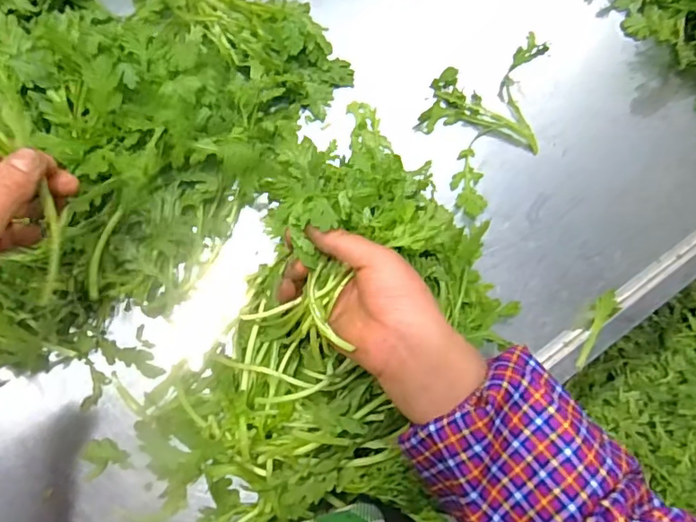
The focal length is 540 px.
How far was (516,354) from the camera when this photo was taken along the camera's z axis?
34.2cm

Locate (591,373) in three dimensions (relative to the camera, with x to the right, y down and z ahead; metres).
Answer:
(0.308, 0.142, 0.689)

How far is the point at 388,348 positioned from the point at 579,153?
1.036ft

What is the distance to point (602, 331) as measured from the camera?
473 millimetres

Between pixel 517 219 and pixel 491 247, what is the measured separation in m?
0.04

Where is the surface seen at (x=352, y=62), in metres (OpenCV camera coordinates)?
(0.004, -0.185, 0.507)

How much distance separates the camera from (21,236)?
13.34 inches

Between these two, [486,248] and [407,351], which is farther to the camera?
[486,248]

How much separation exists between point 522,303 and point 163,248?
1.023 feet

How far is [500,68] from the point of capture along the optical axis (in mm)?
521

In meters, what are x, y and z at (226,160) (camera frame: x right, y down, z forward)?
(-0.090, -0.075, 0.405)

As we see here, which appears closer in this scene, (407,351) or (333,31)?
(407,351)

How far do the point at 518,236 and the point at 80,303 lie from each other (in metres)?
0.38

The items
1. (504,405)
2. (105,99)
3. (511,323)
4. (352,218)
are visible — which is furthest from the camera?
(511,323)

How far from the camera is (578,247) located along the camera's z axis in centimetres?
50.4

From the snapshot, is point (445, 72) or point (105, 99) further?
point (445, 72)

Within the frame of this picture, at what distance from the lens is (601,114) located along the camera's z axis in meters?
0.54

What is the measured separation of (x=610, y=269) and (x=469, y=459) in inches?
11.30

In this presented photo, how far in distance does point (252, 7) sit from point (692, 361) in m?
0.66

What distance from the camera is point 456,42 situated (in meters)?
0.52

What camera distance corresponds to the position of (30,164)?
292 mm

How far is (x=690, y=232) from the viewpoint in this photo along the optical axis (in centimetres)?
52.4

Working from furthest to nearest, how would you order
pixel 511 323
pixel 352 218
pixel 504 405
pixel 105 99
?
pixel 511 323
pixel 105 99
pixel 352 218
pixel 504 405
